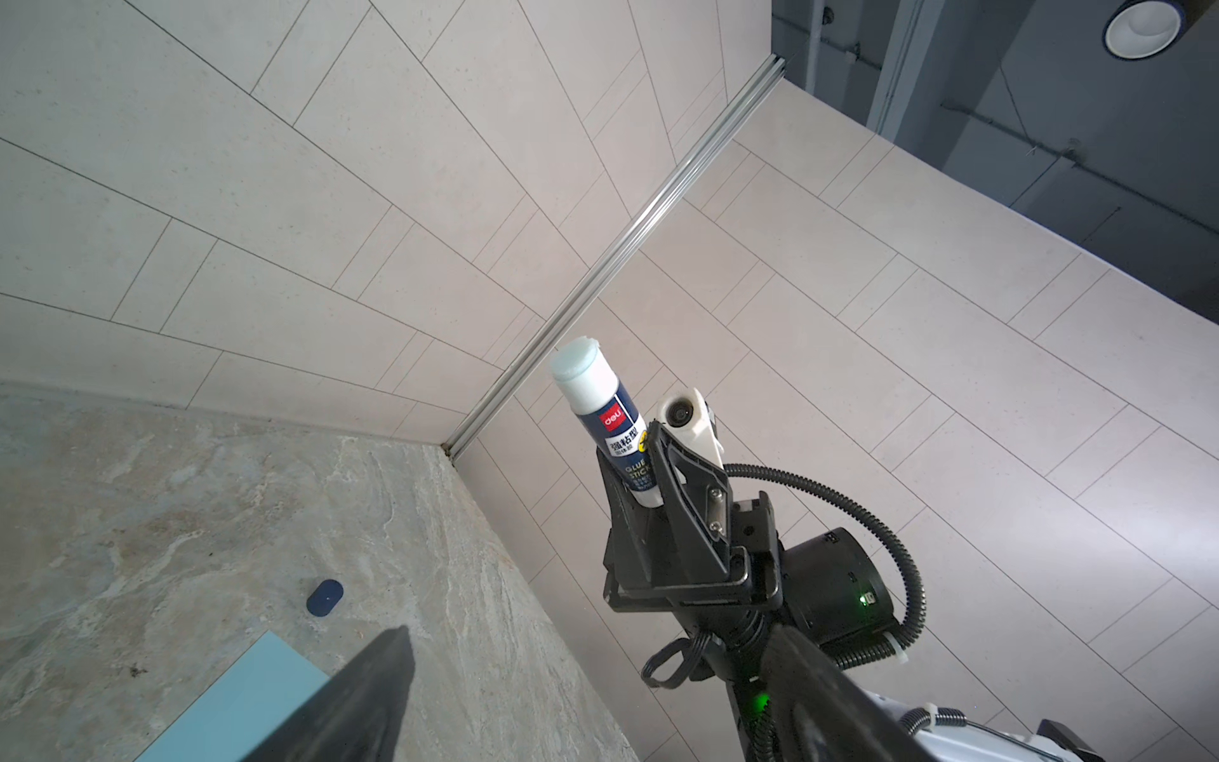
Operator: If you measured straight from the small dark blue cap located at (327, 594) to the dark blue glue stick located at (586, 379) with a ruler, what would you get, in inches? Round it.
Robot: 17 inches
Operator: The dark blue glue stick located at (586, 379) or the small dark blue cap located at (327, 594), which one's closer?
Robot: the dark blue glue stick
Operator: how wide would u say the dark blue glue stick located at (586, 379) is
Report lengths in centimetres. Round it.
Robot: 2 centimetres
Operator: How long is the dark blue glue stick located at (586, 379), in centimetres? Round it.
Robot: 9 centimetres
